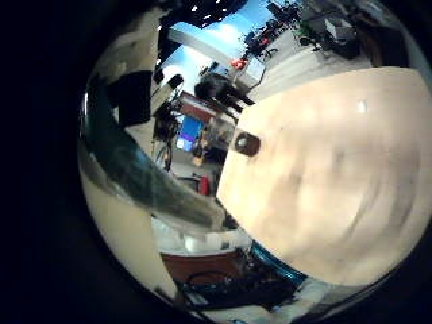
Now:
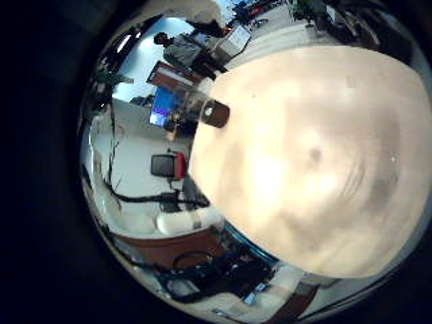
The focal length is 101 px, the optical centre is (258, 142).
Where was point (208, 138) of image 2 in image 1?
[239, 166]
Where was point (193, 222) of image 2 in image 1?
[222, 243]
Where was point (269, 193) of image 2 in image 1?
[300, 215]
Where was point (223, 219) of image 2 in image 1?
[251, 242]
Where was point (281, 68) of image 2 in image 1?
[301, 102]
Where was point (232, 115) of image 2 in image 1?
[263, 145]
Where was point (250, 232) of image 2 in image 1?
[282, 253]
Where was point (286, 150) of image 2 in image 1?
[314, 176]
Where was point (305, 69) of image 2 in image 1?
[322, 102]
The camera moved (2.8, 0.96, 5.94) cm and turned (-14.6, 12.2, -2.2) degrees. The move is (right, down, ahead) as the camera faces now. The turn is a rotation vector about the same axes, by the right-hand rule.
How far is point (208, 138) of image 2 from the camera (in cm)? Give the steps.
Same point in image 1: (239, 166)
Lens distortion: small
With the camera's turn undone = (239, 166) rotated by (14.6, -12.2, 2.2) degrees = (216, 139)
Disparity in x = 216 - 208 = 8 px, too small to triangulate
Depth ≈ 51.9 cm
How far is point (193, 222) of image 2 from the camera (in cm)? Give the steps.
Same point in image 1: (222, 243)
Lens distortion: too large to triangulate
Depth ≈ 32.2 cm
